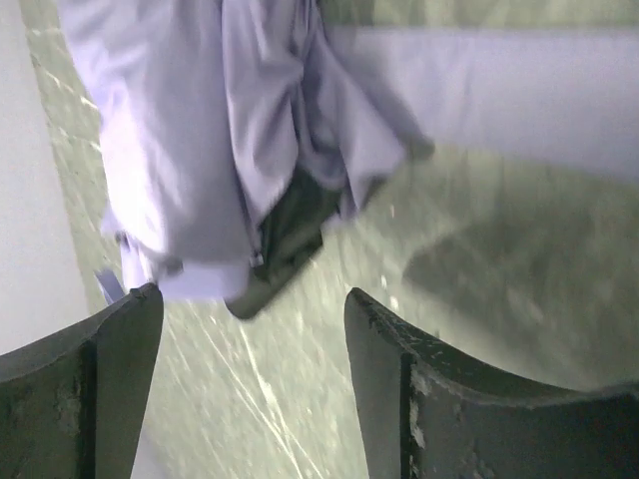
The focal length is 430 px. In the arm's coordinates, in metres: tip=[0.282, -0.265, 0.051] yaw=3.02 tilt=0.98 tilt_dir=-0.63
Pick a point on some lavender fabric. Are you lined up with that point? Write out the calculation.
Lavender fabric: pixel (239, 94)
Where the gripper would land if lowered vertically: (347, 254)
Offset right in the picture ≈ -0.015 m
Offset up in the picture ≈ 0.064 m
Picture right, in the arm's axes = (cos(yaw), sin(yaw)) = (cos(3.02), sin(3.02)) = (-0.993, 0.121)
Picture up, in the arm's axes = (-sin(yaw), cos(yaw)) = (-0.121, -0.993)
Move = offset right × picture right + offset up × picture up = -0.015 × (-0.993, 0.121) + 0.064 × (-0.121, -0.993) = (0.007, -0.065) m
Goal = tip + move = (0.282, -0.265) + (0.007, -0.065) = (0.289, -0.330) m
Length of the move = √(0.007² + (-0.065)²) = 0.065 m
Lined up (within 0.02 m)? 0.065 ≥ 0.02, so no
